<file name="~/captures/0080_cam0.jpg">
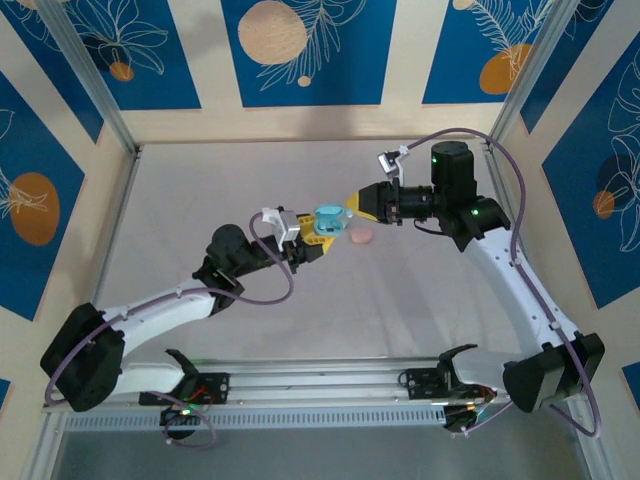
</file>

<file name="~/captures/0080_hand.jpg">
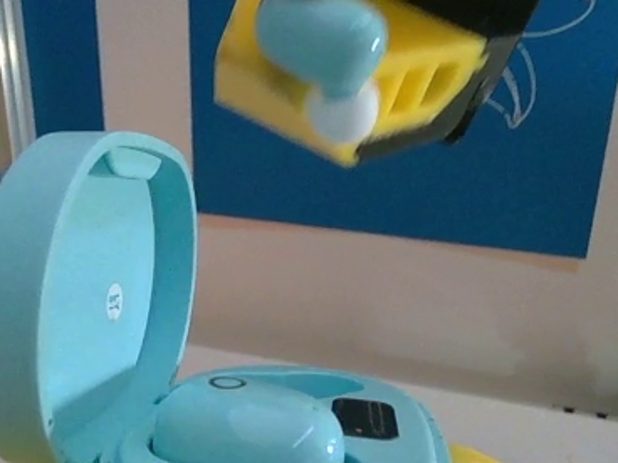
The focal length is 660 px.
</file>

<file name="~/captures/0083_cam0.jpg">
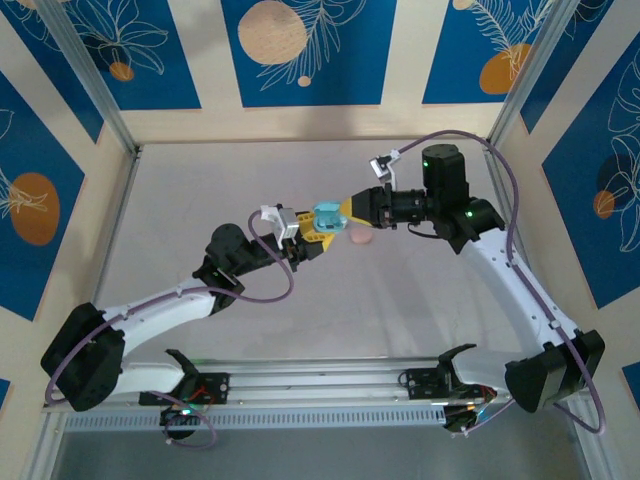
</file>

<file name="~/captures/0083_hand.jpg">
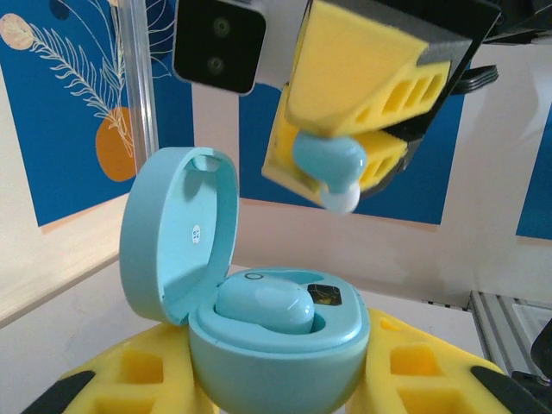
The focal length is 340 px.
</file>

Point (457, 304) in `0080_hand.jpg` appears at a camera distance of seventy centimetres.
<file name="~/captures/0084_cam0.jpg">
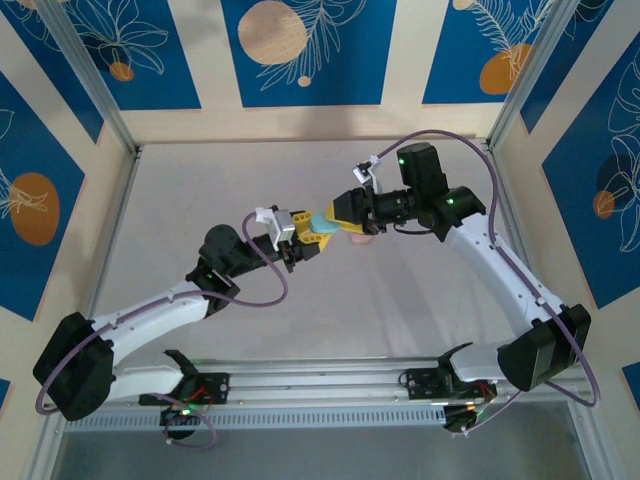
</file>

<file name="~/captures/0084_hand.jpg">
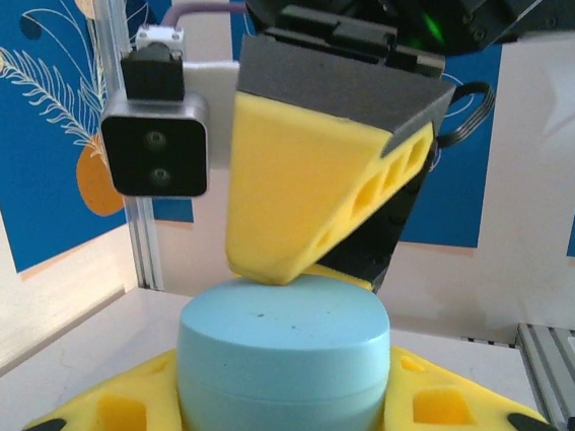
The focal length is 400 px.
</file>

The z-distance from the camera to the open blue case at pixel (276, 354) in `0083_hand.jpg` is six centimetres.
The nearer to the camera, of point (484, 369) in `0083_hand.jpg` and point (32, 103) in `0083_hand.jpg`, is point (484, 369) in `0083_hand.jpg`.
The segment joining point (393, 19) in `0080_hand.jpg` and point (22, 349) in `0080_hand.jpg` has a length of ten centimetres.
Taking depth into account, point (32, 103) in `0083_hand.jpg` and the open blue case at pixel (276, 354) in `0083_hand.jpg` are sixty-six centimetres apart.
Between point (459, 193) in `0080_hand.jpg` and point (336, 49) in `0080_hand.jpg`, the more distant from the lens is point (459, 193) in `0080_hand.jpg`.
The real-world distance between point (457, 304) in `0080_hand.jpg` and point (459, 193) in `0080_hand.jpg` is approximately twelve centimetres.
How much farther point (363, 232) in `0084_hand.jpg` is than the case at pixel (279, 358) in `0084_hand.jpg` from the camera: ten centimetres.
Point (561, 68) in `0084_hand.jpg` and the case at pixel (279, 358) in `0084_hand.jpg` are sixty-five centimetres apart.
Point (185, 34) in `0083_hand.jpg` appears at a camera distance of sixteen centimetres.
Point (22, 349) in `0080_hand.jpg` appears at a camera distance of six centimetres.
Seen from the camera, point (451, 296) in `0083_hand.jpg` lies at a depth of sixty-seven centimetres.
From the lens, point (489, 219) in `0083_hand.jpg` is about sixty-one centimetres away.
